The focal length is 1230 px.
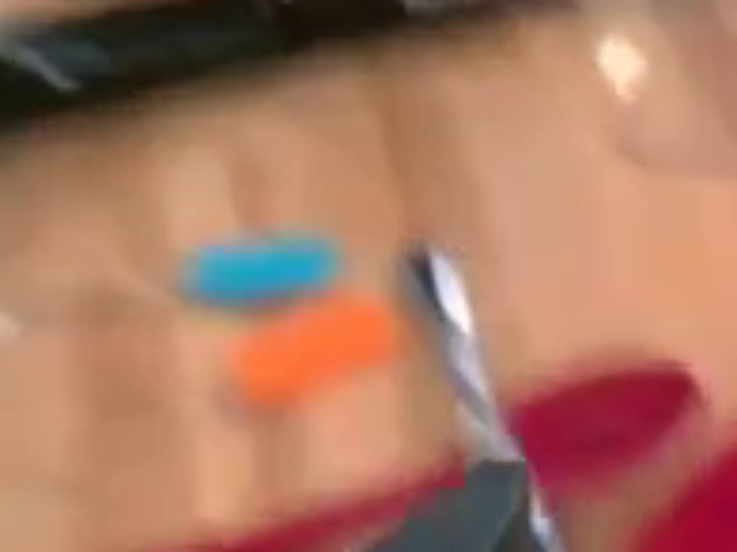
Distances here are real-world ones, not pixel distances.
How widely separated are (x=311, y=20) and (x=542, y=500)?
0.301 meters

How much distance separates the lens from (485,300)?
1.580 feet

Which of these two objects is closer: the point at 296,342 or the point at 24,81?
the point at 296,342

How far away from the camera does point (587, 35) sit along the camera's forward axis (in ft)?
1.913

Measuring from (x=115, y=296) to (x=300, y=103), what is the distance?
0.129 m

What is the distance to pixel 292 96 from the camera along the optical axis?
0.601m

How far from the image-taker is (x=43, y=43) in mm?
612

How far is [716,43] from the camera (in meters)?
0.557

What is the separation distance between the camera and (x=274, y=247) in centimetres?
52.6

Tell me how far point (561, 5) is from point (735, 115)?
123 mm

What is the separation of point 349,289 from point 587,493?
14.2cm

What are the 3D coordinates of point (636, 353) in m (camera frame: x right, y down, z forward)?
(0.099, 0.028, 0.445)

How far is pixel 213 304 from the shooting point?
20.30 inches

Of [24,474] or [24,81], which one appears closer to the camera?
[24,474]

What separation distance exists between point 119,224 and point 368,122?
0.381 ft

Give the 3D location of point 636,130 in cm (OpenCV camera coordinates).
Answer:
(11.7, -6.4, 52.8)

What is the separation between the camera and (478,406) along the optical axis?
1.405 ft

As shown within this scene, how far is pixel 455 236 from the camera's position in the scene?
0.511 meters

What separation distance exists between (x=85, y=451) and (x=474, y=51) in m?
0.257

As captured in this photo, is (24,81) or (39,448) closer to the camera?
(39,448)

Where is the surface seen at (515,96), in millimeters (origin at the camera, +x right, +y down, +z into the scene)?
(69, -82, 565)
